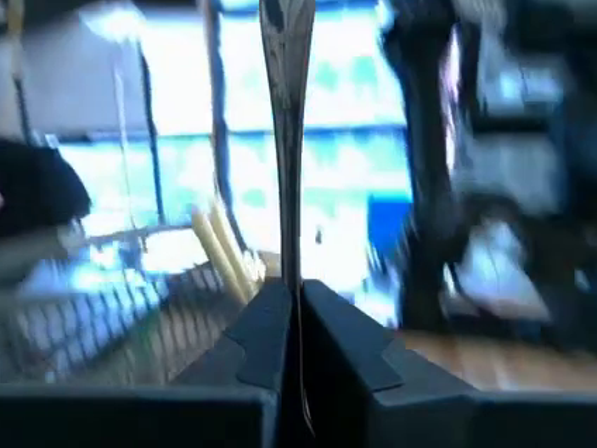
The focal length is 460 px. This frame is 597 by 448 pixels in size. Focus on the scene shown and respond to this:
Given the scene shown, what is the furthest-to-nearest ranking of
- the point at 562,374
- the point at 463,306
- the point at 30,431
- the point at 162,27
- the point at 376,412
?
the point at 162,27 → the point at 463,306 → the point at 562,374 → the point at 376,412 → the point at 30,431

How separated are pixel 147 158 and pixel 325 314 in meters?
3.314

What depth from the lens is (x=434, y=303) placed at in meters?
0.606

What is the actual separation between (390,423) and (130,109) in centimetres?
335.8

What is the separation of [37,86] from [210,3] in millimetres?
1397

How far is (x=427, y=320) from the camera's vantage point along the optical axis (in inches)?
23.76

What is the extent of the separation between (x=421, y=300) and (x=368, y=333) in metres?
0.559

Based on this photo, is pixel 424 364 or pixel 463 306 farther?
pixel 463 306

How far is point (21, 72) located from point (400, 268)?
11.235ft

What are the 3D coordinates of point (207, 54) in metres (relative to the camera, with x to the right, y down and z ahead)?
(-0.601, -1.116, 2.947)

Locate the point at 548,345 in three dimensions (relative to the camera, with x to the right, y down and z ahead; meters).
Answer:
(0.292, 0.144, 0.566)

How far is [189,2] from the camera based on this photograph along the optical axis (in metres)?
2.854

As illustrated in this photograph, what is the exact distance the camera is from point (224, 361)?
6.5 cm

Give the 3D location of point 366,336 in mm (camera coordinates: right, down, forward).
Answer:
(11, 18, 76)

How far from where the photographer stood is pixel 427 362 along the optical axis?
0.224ft

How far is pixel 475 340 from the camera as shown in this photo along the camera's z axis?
22.96 inches

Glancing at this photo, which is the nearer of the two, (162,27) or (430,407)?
(430,407)

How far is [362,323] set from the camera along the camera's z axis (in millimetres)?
81

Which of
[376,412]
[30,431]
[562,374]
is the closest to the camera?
[30,431]

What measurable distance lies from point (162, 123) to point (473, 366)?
2941mm

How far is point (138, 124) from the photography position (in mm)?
3113

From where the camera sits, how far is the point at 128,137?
10.326ft

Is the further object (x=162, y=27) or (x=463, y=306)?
(x=162, y=27)
